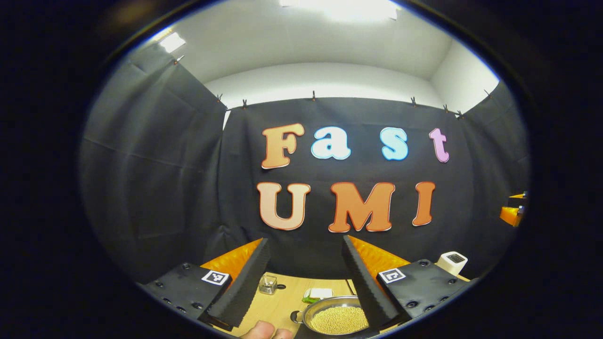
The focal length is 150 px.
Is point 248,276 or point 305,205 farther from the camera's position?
point 305,205

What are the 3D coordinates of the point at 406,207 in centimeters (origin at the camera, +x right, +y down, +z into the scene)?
(55.5, 22.5, 62.9)

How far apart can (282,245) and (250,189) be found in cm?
41.5

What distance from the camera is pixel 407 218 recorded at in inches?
24.16

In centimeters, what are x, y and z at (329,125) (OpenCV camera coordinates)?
(15.7, -29.0, 80.6)

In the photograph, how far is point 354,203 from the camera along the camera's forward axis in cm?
70.2

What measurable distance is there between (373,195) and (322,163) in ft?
1.06

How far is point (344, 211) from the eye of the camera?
70.3cm

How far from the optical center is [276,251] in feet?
2.47

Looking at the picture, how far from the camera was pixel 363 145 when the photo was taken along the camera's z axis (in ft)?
2.45

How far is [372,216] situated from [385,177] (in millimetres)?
231

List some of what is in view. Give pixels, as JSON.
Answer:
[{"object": "dark flat induction cooktop", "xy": [301, 333]}, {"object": "table", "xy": [282, 308]}]

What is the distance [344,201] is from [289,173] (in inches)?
13.11

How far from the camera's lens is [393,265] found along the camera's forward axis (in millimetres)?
63

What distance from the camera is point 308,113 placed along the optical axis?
832 millimetres

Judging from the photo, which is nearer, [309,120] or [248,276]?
[248,276]

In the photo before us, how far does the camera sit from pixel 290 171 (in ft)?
2.62

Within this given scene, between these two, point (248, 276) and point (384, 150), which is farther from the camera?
point (384, 150)
